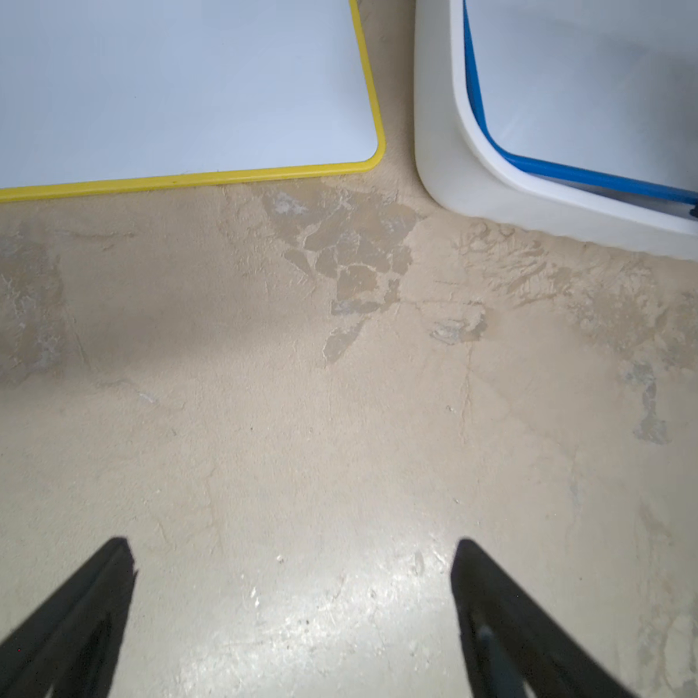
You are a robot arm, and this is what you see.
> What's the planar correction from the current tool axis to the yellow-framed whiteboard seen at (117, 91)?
Left 10.9 centimeters; up 10.6 centimeters.
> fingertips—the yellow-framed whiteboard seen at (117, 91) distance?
About 26.2 centimeters.
